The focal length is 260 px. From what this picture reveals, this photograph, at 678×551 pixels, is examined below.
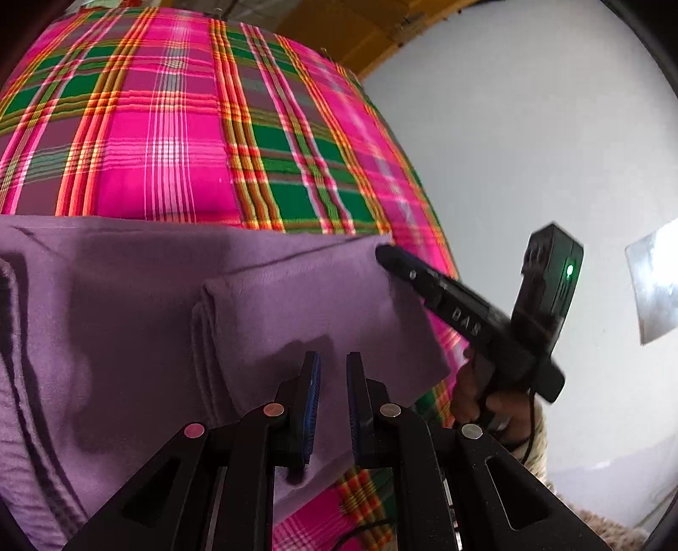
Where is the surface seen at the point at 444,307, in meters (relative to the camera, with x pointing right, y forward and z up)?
(0.064, 0.149, -0.010)

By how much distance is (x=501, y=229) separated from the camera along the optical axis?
0.796m

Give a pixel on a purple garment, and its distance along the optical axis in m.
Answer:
(148, 318), 0.098 m

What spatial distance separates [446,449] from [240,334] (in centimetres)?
10.2

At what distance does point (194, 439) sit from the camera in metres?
0.061

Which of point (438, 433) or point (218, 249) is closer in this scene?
point (438, 433)

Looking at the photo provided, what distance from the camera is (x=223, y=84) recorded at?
189mm

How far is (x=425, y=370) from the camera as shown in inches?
8.24

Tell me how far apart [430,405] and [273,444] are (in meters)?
0.210

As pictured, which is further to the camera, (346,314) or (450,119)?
(450,119)

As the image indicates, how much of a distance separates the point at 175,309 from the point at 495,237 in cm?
98.5

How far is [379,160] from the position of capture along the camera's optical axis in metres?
0.332

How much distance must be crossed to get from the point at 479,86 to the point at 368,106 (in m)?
0.704

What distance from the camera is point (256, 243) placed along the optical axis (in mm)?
148

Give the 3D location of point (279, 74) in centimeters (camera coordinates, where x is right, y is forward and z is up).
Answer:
(-7.9, 26.0, 29.5)

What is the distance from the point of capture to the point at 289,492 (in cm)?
11.3

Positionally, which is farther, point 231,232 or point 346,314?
point 346,314

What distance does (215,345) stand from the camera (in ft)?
0.366
